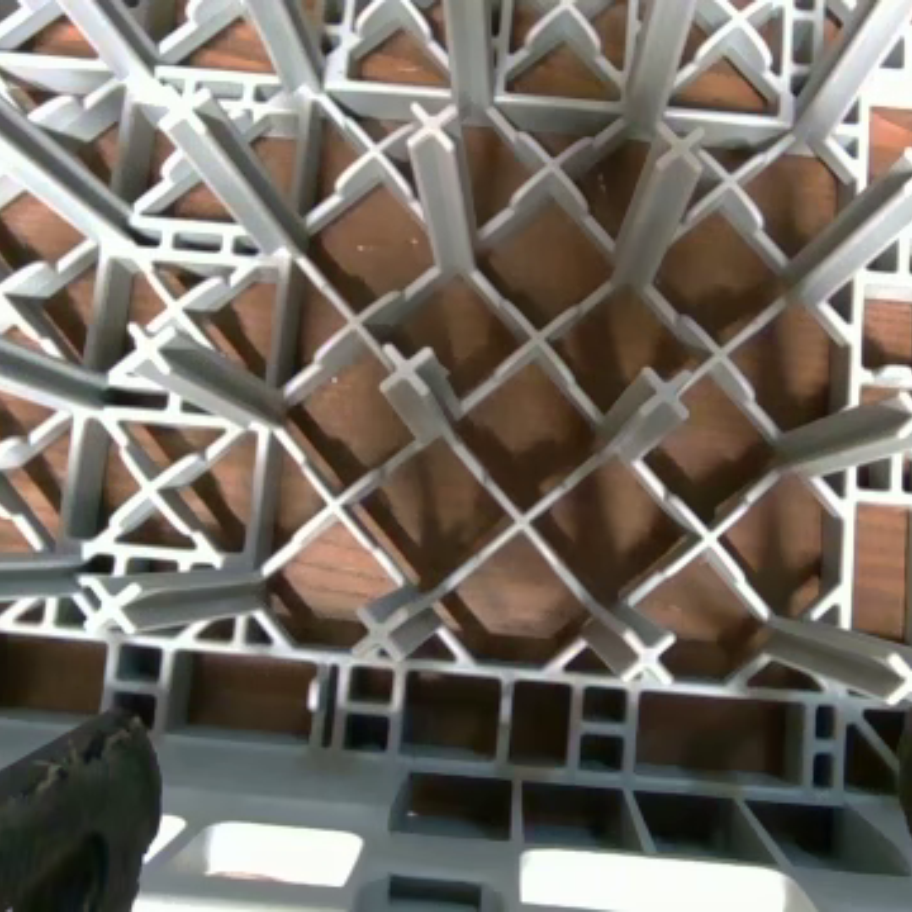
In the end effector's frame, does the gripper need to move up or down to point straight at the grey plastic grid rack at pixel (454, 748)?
Down
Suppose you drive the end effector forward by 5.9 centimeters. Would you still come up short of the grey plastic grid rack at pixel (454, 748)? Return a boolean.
True
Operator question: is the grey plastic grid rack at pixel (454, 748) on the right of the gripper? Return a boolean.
False
